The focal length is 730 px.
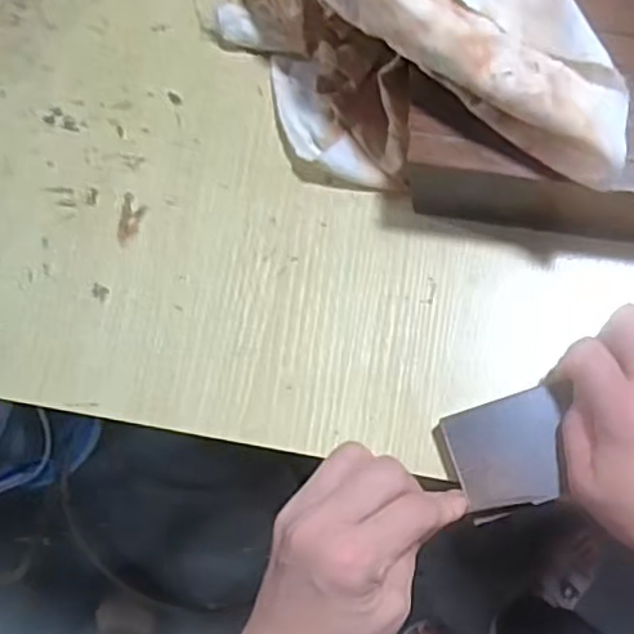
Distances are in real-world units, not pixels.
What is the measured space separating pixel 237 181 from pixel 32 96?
0.118 m

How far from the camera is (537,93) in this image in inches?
13.17

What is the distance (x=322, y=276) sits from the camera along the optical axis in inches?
17.22

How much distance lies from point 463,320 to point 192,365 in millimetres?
151

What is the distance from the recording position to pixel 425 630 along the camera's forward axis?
1.175m

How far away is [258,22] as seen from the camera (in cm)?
46.1

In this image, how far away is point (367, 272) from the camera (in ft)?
1.419

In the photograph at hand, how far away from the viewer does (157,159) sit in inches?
18.43

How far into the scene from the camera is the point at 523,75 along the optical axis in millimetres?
342

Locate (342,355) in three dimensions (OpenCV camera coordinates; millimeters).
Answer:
(17, 23, 423)

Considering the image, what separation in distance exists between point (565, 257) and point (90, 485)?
1.049 meters

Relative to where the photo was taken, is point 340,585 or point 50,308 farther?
point 50,308

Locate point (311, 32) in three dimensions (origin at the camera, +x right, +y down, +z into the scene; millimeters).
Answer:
(5, -141, 438)

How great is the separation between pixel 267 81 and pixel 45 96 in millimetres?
120

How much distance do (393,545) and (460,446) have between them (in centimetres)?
8.6

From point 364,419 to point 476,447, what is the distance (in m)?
0.065

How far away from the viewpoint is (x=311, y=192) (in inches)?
17.60

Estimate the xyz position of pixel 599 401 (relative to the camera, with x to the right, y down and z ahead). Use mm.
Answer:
(137, 39, 337)

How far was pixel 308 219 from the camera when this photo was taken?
0.445m
